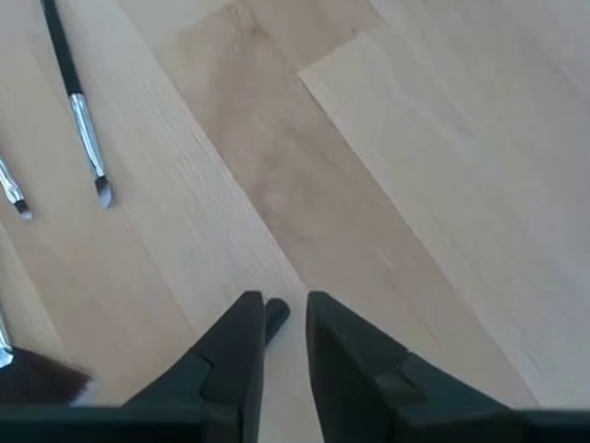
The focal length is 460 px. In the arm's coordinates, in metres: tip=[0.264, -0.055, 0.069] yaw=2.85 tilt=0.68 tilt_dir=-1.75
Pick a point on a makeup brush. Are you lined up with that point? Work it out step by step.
Makeup brush: at (16, 376)
Spot straight below the gripper: (291, 347)
Gap right in the image ≈ -0.106 m
Gap up in the image ≈ -0.011 m
Image right, in the arm's axes = (cos(yaw), sin(yaw)) = (cos(2.85), sin(2.85)) = (-0.958, 0.287)
Image up, in the arm's axes = (-sin(yaw), cos(yaw)) = (-0.287, -0.958)
Move = gap right × image right + gap up × image up = -0.106 × (-0.958, 0.287) + (-0.011) × (-0.287, -0.958) = (0.105, -0.020) m
New position = tip + move = (0.264, -0.055) + (0.105, -0.020) = (0.369, -0.075) m
Length of the move = √(0.105² + (-0.020)²) = 0.107 m
Lined up (within 0.02 m)? 0.107 ≥ 0.02, so no
